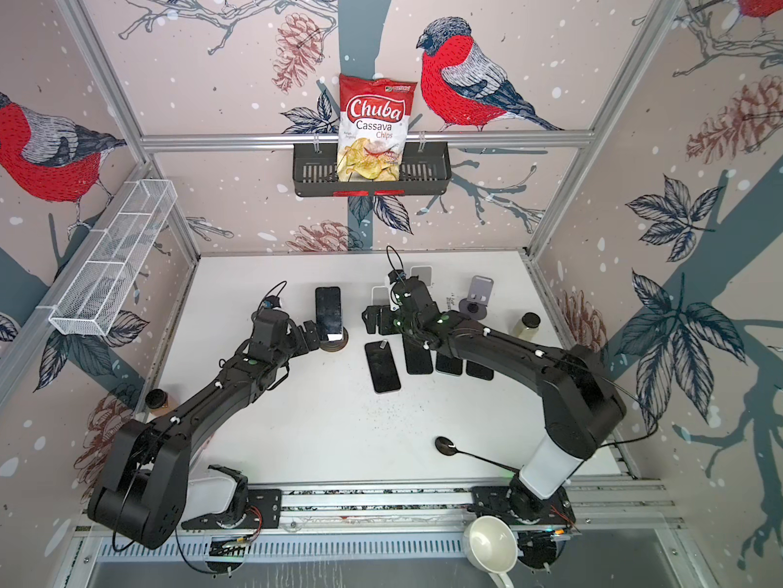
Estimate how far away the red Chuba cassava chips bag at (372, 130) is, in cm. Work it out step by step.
Actual size: about 16.4 cm
Edge pixels: (338, 127), (405, 134)
Size in the image = sqrt((405 - 338)^2 + (134 - 127)^2) = 67 px
Focal length: about 360 px
Depth = focal length * actual size / size in the image = 360 * 16.4 / 67 = 88.1 cm
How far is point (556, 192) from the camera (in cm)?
108.7
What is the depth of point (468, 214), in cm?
117.4
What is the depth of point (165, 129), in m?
0.941
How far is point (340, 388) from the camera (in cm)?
91.7
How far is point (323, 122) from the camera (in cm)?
94.8
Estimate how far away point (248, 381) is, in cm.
60.4
